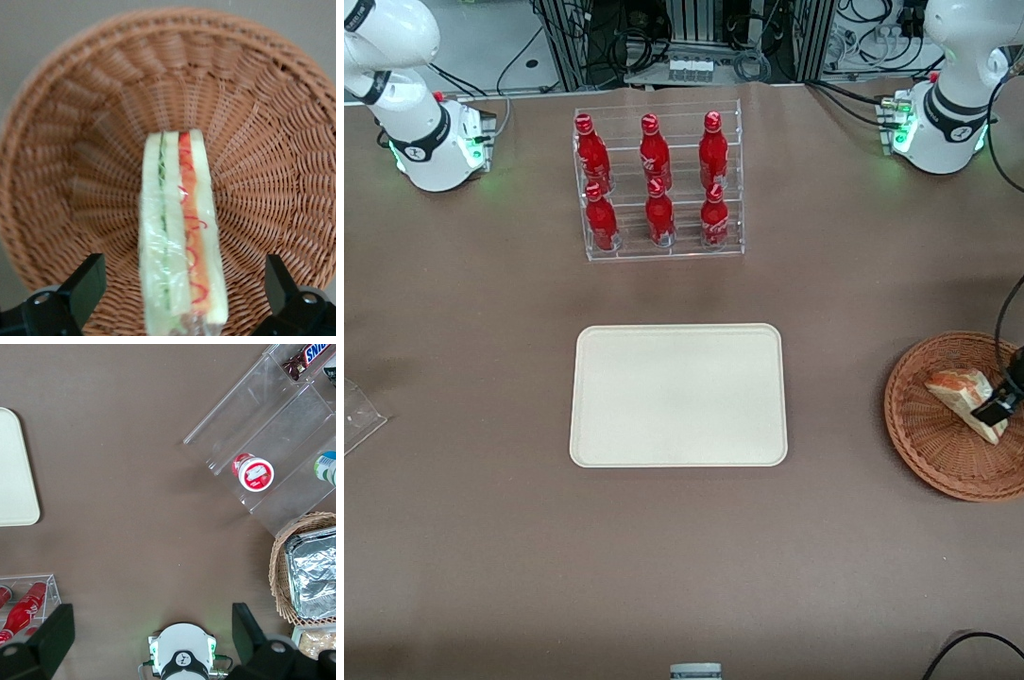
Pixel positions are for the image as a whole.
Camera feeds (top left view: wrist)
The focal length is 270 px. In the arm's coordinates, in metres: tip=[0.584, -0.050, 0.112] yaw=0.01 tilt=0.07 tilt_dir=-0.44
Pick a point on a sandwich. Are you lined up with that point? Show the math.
Sandwich: pixel (181, 237)
Where the gripper would land: (187, 255)
Error right in the image ≈ -0.004 m
Error up in the image ≈ 0.008 m
Image right, in the arm's axes = (cos(yaw), sin(yaw)) = (cos(0.01), sin(0.01)) = (1.000, 0.010)
Image up, in the arm's axes = (-sin(yaw), cos(yaw)) = (-0.010, 1.000)
Move = error right × image right + error up × image up = -0.004 × (1.000, 0.010) + 0.008 × (-0.010, 1.000) = (-0.004, 0.008) m
Goal = tip + move = (0.584, -0.050) + (-0.004, 0.008) = (0.580, -0.042) m
Distance to move = √((-0.004)² + 0.008²) = 0.009 m
Lined up (within 0.02 m)? 0.009 < 0.02, so yes
